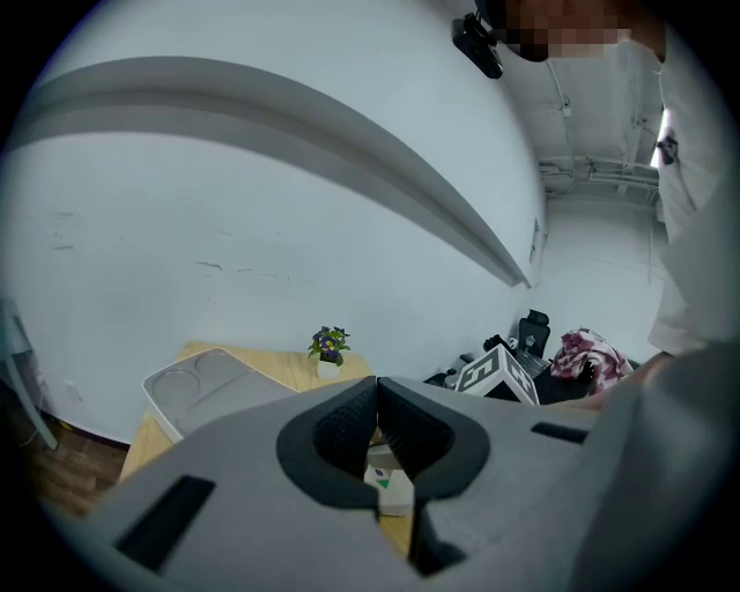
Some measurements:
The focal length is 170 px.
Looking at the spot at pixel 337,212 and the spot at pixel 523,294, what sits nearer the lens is the spot at pixel 337,212.
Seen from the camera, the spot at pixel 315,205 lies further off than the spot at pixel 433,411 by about 43.3 centimeters.
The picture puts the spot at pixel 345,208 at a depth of 54.8 centimeters.
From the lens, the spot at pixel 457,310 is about 112.2 centimeters away.
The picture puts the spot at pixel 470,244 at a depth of 102.2 centimeters.
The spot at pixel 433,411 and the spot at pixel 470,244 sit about 119.4 centimeters from each other.
